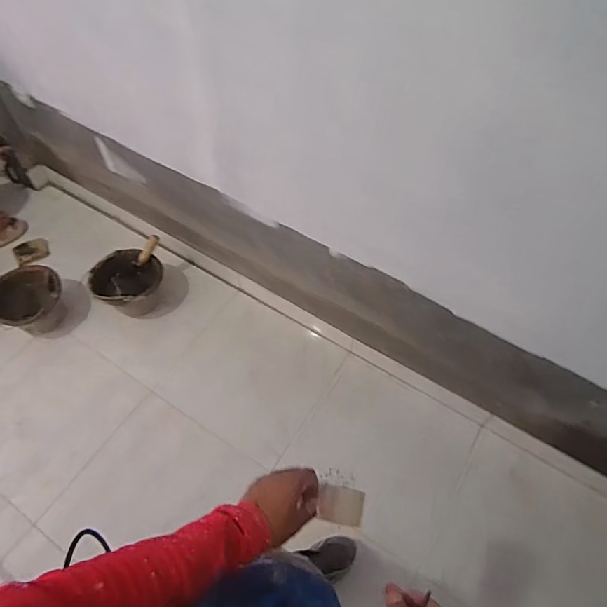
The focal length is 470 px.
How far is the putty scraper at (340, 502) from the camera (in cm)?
64.8
